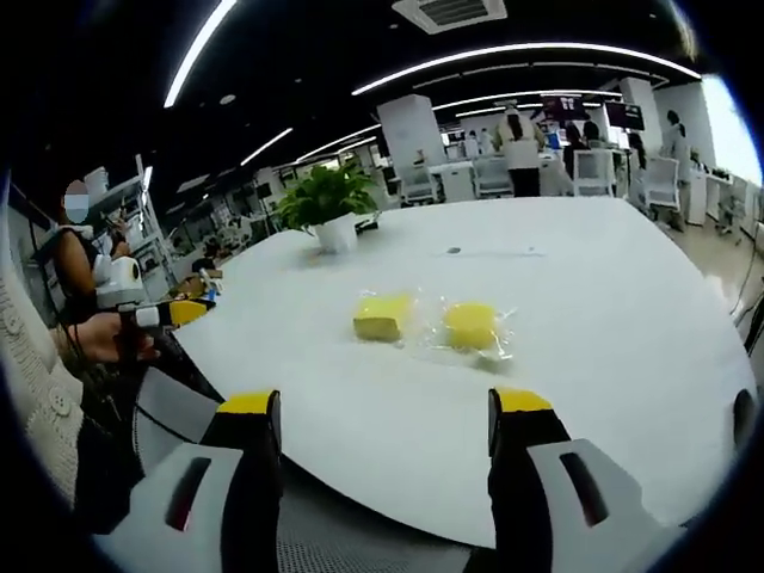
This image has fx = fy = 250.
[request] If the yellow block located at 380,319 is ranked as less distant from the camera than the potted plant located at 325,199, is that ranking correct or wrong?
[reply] correct
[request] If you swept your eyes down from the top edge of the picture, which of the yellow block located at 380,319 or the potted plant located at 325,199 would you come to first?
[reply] the potted plant
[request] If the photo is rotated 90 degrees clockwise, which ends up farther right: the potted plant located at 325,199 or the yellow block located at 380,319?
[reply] the potted plant
